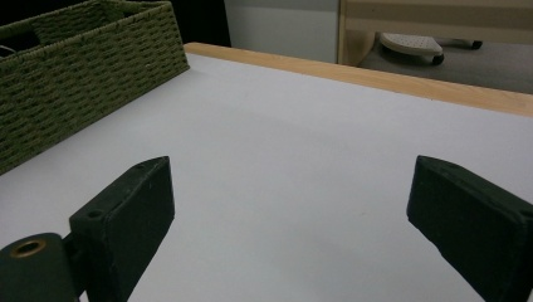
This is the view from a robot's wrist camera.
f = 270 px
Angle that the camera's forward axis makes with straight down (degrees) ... 49°
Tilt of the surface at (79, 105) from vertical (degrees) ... 4°
